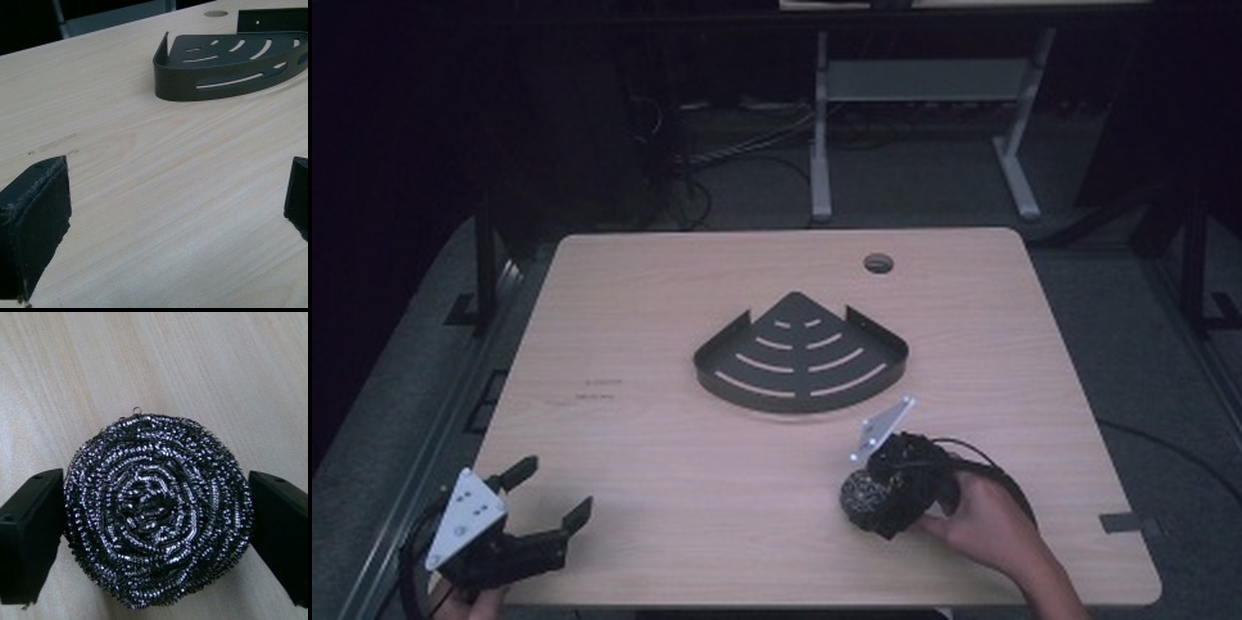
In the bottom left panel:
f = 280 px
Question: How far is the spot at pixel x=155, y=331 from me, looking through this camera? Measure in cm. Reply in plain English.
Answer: The camera sees the spot at pixel x=155, y=331 at a depth of 12.9cm.

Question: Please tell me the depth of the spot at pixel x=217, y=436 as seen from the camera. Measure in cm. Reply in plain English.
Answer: Relative to the camera, the spot at pixel x=217, y=436 sits at a depth of 12.2cm.

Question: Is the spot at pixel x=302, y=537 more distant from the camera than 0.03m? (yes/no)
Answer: yes

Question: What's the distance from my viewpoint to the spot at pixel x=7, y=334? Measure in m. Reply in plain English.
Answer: The camera is separated from the spot at pixel x=7, y=334 by 0.125m.

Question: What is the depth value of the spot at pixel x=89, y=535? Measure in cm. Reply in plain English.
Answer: Measured from the camera, the spot at pixel x=89, y=535 is 8.0cm away.

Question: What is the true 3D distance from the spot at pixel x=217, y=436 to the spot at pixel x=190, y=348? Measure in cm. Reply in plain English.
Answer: Straight-line distance, the spot at pixel x=217, y=436 to the spot at pixel x=190, y=348: 4.2cm.

